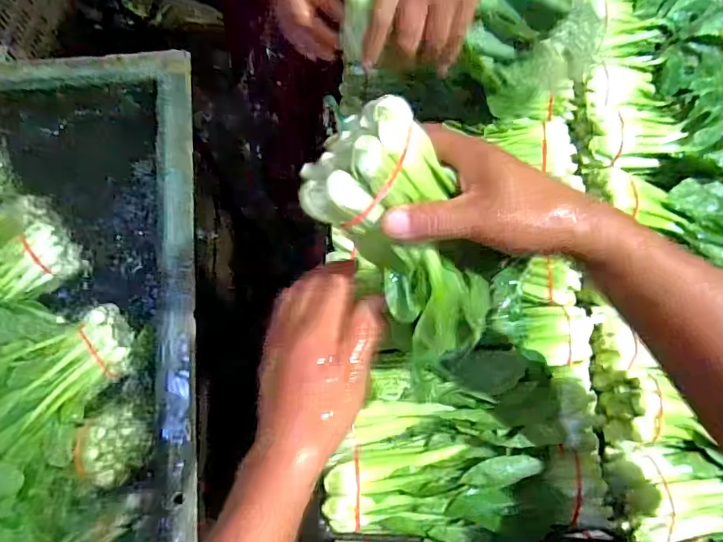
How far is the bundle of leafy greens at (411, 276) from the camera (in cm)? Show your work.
Opposite edges: (339, 126), (483, 332)
Real size ≈ 18.2 cm
Size in the image = √((483 − 339)² + (332 − 126)²) = 251 px
Focal length ≈ 500 px
Distance from the camera = focal length × real size ÷ size in the image = 500 × 18.2 ÷ 251 = 36.3 cm
